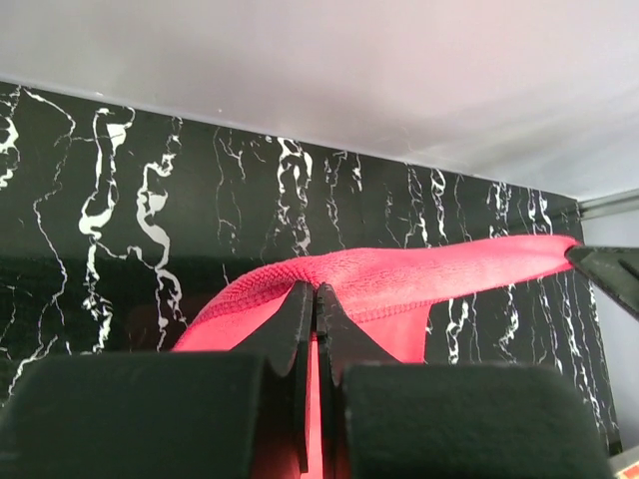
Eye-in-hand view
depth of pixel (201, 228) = 33.3 centimeters
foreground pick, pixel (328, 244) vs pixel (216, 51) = pixel (216, 51)
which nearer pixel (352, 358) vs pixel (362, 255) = pixel (352, 358)
